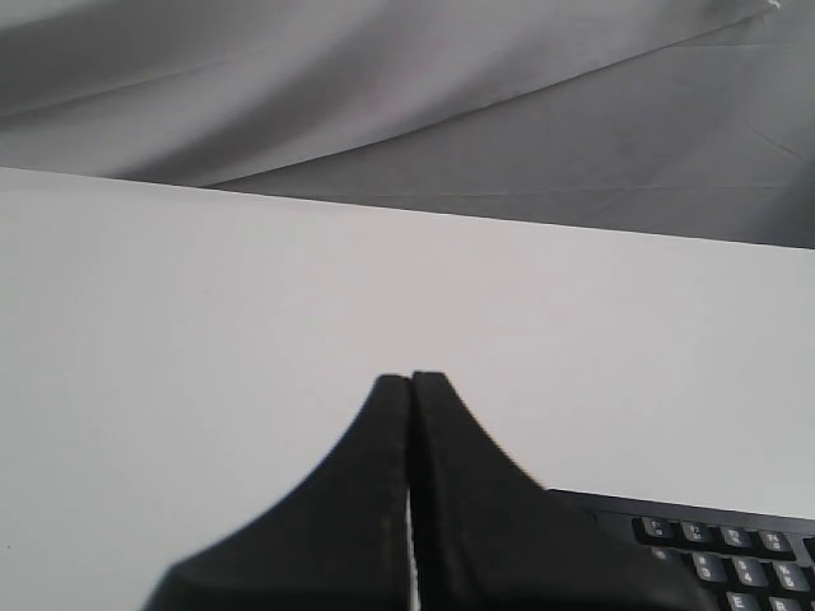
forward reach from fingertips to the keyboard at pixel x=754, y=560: 12 centimetres
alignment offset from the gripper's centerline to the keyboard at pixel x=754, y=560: Right: 16 centimetres and down: 15 centimetres
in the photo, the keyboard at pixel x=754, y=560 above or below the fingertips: Below
